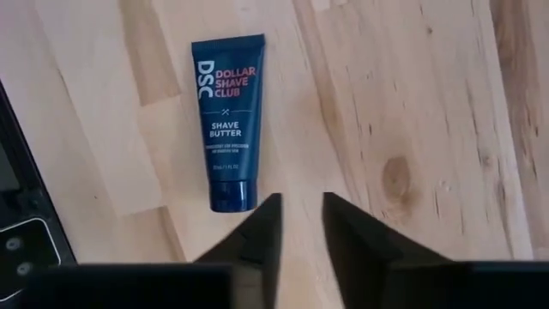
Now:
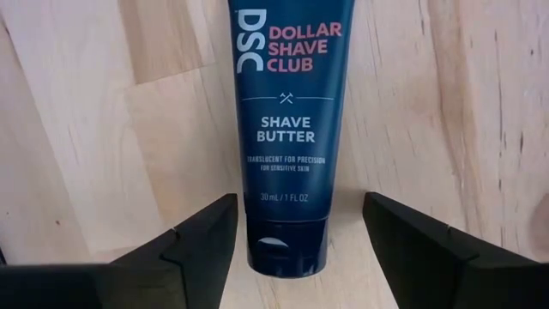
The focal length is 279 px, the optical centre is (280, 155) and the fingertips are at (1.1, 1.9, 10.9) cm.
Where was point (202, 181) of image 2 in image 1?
[184, 164]
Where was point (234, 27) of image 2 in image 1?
[196, 71]
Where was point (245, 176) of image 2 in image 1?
[207, 157]
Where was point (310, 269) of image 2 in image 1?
[245, 207]
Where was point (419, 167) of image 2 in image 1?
[313, 148]
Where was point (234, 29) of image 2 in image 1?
[196, 73]
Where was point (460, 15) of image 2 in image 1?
[325, 56]
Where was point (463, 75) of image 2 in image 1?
[332, 92]
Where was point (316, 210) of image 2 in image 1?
[244, 173]
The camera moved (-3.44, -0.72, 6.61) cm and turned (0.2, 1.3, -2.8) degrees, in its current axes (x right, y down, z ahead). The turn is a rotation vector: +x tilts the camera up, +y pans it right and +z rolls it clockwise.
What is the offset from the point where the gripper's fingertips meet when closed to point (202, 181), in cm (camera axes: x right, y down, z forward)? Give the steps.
In image 1: (184, 164)
Lens distortion: small
With the camera's turn undone = (184, 164) rotated by (-0.2, -1.3, 2.8) degrees = (177, 160)
Shift in x = 177 - 202 = -25 px
Pixels from centre = 177 - 280 = -103 px
Depth = (focal length × move right - pixels from centre × move ahead) / shift = (279 × (-3.44) - (-103) × 6.61) / (-25) = (-959.76 - (-680.83)) / (-25) = -278.93 / (-25) = 11.2 cm
Right of the camera = (x - centre x) × depth / focal length = (202 - 280) × 11.2 / 279 = -3.1 cm
Down from the camera = (y - centre y) × depth / focal length = (181 - 155) × 11.2 / 279 = 1.0 cm
From the fingertips = (right, down, depth) - fingertips = (-3.1, 1.0, 11.2) - (1.1, 1.9, 10.9) = (-4.2, -0.9, 0.3) cm
Between the fingers? maybe
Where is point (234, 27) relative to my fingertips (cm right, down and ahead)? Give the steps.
In image 1: (196, 71)
Lens distortion: small
With the camera's turn undone = (196, 71) rotated by (-0.2, -1.3, 2.8) degrees = (193, 67)
Shift in x = 193 - 234 = -41 px
Pixels from centre = 193 - 280 = -87 px
Depth = (focal length × move right - pixels from centre × move ahead) / shift = (279 × (-3.44) - (-87) × 6.61) / (-41) = (-959.76 - (-575.07)) / (-41) = -384.69 / (-41) = 9.4 cm
Right of the camera = (x - centre x) × depth / focal length = (234 - 280) × 9.4 / 279 = -1.5 cm
Down from the camera = (y - centre y) × depth / focal length = (27 - 155) × 9.4 / 279 = -4.3 cm
From the fingertips = (right, down, depth) - fingertips = (-1.5, -4.3, 9.4) - (1.1, 1.9, 10.9) = (-2.6, -6.2, -1.5) cm
Between the fingers? no
